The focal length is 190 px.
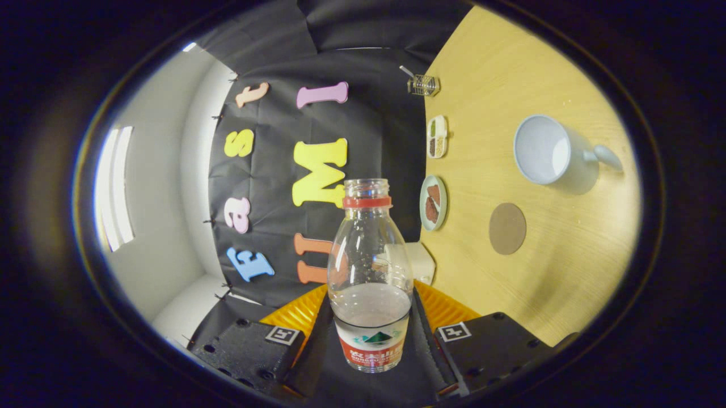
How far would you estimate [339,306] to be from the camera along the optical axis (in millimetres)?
102

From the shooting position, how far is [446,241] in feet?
1.64

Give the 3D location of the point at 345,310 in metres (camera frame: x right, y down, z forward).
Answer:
(-0.015, 0.071, 0.100)

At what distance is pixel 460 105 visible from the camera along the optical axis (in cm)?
36.8

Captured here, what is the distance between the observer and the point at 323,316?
3.82 inches

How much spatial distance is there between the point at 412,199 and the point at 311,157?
0.53 metres

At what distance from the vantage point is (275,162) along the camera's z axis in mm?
862

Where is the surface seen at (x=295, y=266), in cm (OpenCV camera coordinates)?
(-40.7, 35.4, 93.7)

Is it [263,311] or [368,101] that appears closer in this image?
[368,101]

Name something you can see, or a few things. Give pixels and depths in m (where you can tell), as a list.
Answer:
- white cup [545, 151]
- clear plastic bottle [370, 283]
- small divided dish [437, 136]: 0.538 m
- wooden table [566, 272]
- wire holder [423, 84]
- round brown coaster [507, 229]: 0.239 m

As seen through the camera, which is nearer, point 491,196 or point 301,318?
point 301,318

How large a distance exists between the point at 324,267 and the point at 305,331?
901 millimetres

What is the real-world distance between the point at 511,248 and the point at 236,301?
1.53 metres

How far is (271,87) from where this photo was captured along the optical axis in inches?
30.59

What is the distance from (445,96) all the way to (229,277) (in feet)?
5.68

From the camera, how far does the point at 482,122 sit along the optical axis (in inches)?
11.32

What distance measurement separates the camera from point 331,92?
765mm

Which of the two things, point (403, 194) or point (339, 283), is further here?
point (403, 194)
